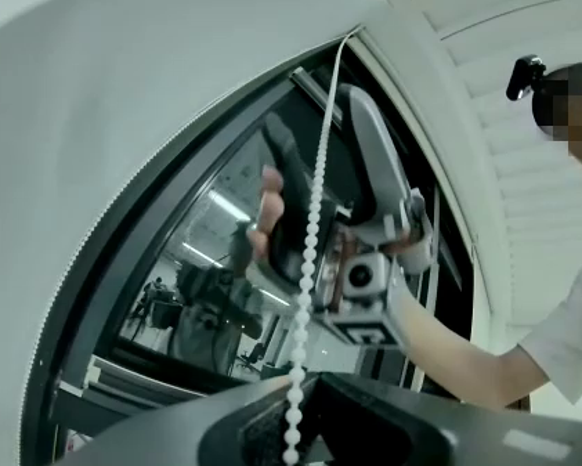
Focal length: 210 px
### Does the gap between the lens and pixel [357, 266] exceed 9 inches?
Nope.

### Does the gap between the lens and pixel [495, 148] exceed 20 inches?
Yep.

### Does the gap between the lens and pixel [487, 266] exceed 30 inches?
Yep.

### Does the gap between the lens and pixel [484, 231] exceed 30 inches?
Yep.

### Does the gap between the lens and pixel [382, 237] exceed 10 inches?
Nope.

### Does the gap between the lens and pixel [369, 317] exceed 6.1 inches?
Nope.

